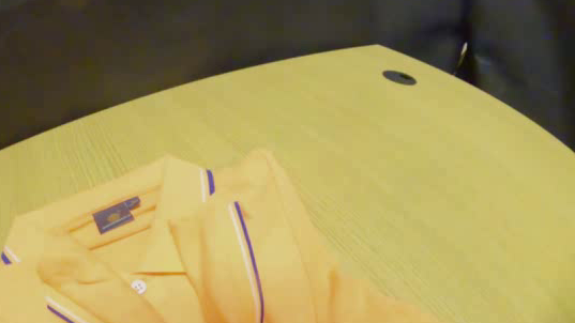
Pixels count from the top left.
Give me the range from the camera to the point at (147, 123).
397 mm
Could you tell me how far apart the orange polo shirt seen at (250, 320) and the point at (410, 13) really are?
860 mm
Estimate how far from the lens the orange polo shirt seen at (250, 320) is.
163 mm
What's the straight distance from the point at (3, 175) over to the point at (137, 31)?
281 mm
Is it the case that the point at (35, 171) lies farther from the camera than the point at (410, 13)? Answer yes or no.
no
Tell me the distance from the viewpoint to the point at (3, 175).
295 mm
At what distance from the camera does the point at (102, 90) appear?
412 mm
